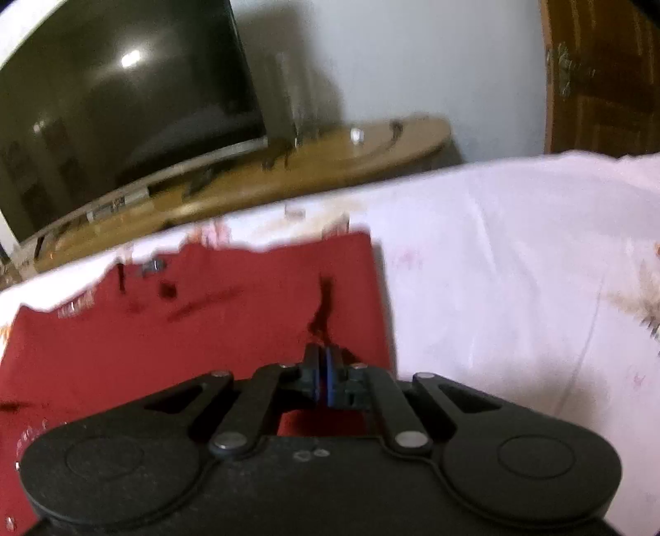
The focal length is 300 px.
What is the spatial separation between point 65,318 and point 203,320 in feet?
0.731

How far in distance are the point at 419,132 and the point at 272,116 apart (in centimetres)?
41.0

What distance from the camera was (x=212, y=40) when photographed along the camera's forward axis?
1.704 ft

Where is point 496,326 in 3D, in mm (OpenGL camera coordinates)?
(107, -29, -168)

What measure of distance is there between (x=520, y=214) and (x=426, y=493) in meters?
0.281

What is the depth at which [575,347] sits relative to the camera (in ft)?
0.456

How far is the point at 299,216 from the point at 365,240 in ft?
0.342

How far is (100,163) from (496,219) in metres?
0.966

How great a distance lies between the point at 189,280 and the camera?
25.9 cm

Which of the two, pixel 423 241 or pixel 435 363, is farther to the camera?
pixel 423 241

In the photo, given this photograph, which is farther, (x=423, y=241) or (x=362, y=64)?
(x=362, y=64)

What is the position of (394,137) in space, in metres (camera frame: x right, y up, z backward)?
(0.187, 0.370, -0.736)

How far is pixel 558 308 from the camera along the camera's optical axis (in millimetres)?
163

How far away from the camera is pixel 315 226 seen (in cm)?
29.3

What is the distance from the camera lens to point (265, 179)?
67.3 cm

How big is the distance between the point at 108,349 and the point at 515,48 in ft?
4.188

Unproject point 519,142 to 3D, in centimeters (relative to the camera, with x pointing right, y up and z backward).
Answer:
(73.5, 51.3, -90.8)

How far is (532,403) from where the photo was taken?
126mm

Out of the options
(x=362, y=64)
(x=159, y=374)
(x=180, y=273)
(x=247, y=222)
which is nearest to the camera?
(x=159, y=374)

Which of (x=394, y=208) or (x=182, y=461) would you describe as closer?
(x=182, y=461)

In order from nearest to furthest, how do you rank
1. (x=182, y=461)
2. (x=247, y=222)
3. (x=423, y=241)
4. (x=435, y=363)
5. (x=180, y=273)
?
(x=182, y=461) → (x=435, y=363) → (x=423, y=241) → (x=180, y=273) → (x=247, y=222)

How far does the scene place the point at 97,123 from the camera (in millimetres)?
608

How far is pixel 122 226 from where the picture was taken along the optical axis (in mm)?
705
